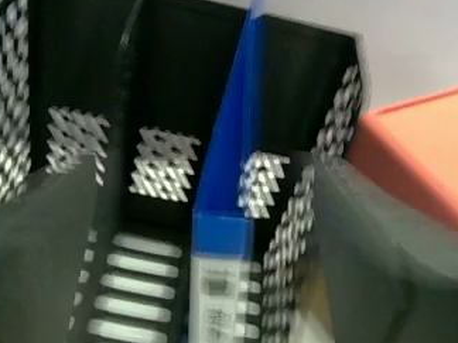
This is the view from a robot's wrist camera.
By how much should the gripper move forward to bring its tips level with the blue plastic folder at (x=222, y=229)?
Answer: 1.2 cm
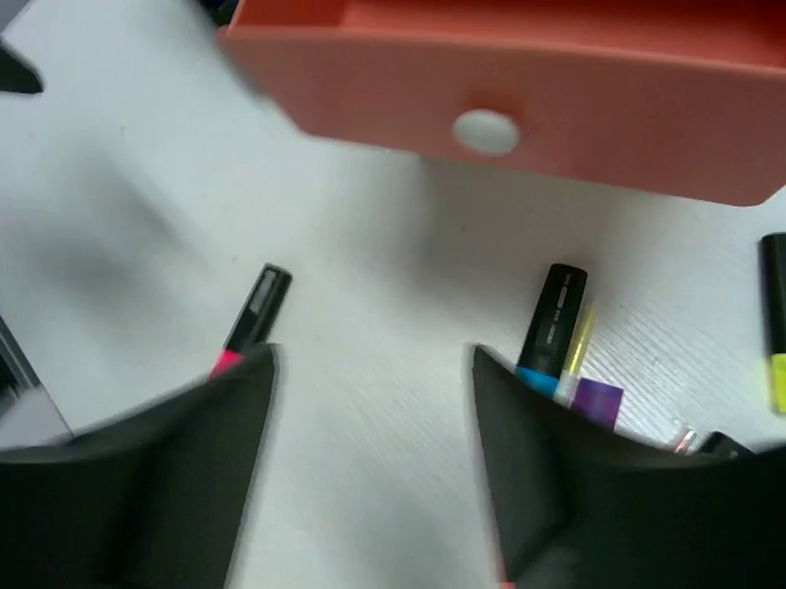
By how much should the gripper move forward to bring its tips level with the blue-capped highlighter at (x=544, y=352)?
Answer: 8.5 cm
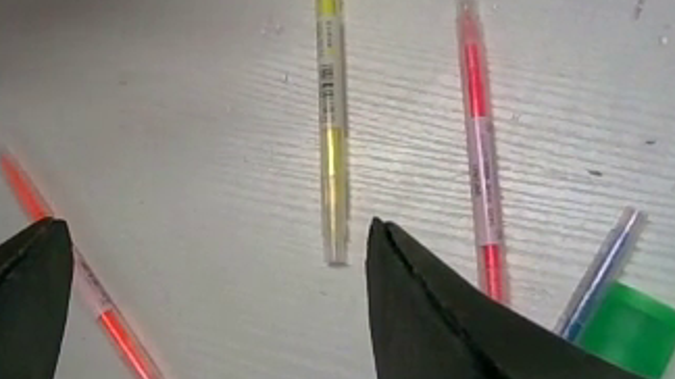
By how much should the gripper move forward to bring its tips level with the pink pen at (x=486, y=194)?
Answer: 9.7 cm
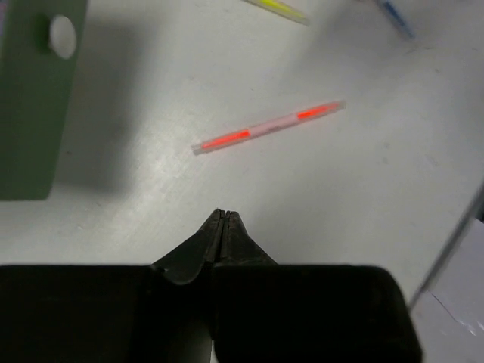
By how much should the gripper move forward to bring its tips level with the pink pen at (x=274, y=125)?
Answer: 13.9 cm
